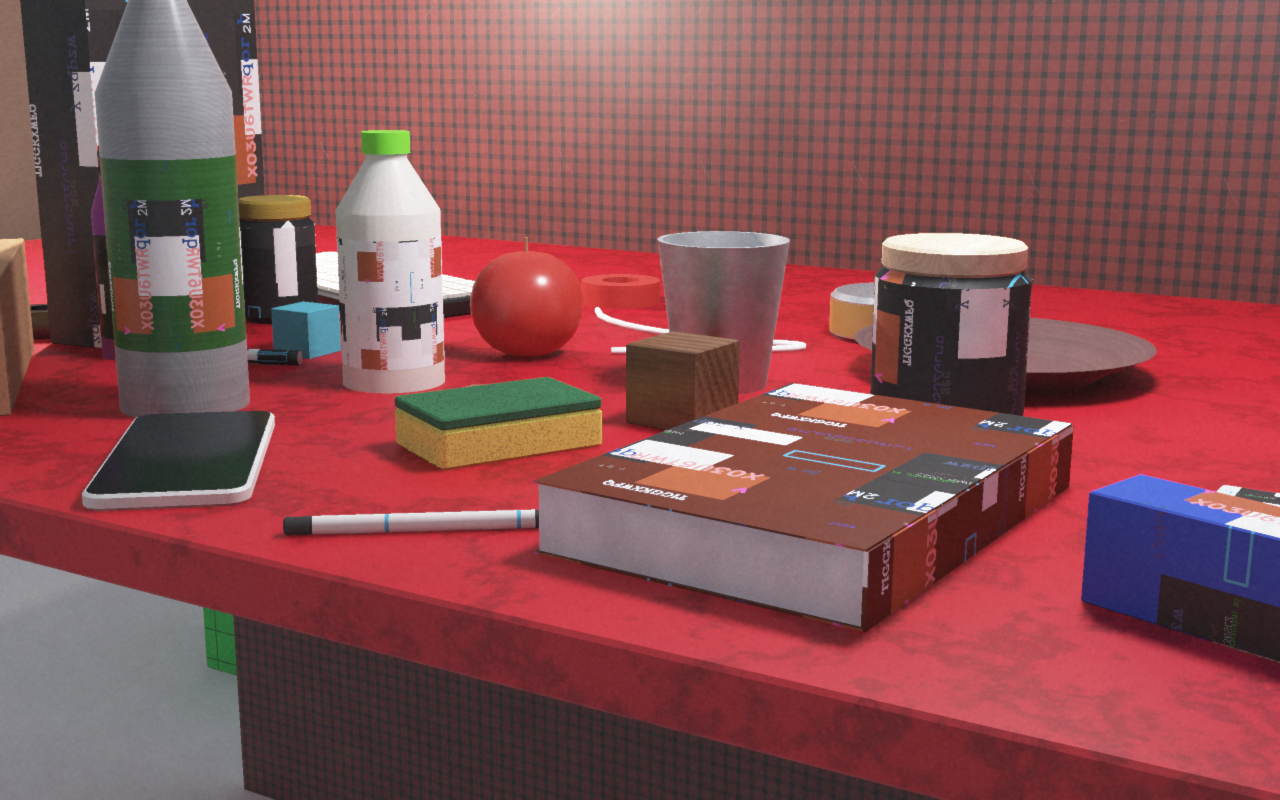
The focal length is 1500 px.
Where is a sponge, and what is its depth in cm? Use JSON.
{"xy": [497, 422], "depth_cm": 78.3}
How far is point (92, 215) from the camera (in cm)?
102.1
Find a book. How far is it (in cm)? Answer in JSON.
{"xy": [807, 500], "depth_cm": 61.6}
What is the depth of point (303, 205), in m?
1.163
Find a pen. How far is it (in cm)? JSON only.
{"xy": [410, 522], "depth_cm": 67.3}
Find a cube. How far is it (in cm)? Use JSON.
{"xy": [680, 378], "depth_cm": 84.3}
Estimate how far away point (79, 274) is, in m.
1.069
